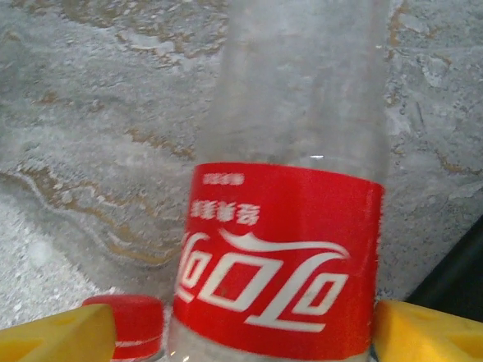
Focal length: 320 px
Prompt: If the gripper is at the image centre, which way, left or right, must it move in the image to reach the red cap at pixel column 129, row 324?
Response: Left.

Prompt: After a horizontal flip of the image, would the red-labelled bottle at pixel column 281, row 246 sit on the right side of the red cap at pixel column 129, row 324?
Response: No.

